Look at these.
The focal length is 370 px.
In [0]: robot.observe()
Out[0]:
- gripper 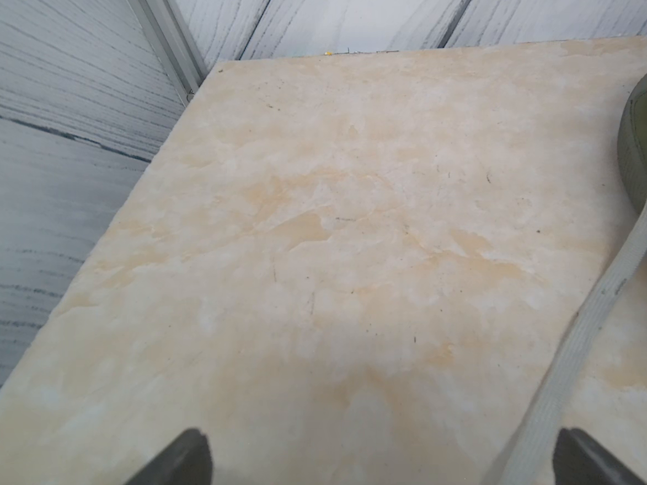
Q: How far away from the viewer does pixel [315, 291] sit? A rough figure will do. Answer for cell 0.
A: 22 cm
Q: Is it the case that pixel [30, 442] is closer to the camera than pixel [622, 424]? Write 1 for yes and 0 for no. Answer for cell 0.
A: 0
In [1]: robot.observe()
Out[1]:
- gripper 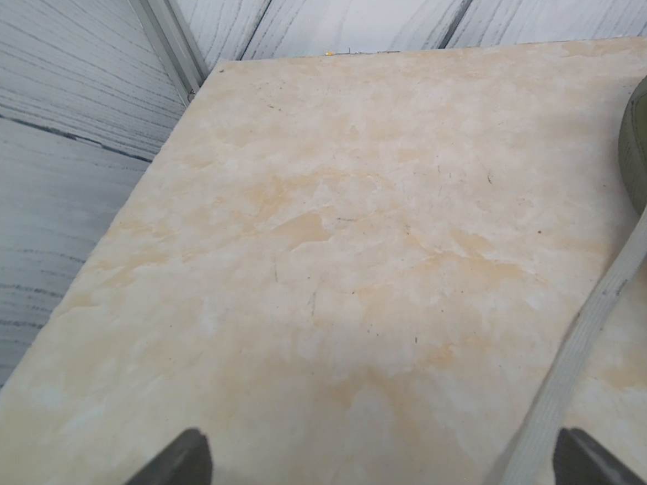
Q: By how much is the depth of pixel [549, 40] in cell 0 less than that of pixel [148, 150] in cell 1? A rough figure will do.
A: 8 cm
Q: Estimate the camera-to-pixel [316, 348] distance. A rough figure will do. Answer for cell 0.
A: 20 cm
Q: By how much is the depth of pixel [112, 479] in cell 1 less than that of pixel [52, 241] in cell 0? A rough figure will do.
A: 14 cm
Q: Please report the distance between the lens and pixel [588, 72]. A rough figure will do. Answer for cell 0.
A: 29 cm
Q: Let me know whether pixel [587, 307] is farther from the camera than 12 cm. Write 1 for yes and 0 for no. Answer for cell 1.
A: 1
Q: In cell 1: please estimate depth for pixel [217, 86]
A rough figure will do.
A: 38 cm
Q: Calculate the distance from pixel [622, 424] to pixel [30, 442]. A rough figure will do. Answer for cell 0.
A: 28 cm
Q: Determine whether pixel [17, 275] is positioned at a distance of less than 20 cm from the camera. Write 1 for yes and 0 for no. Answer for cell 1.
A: 0
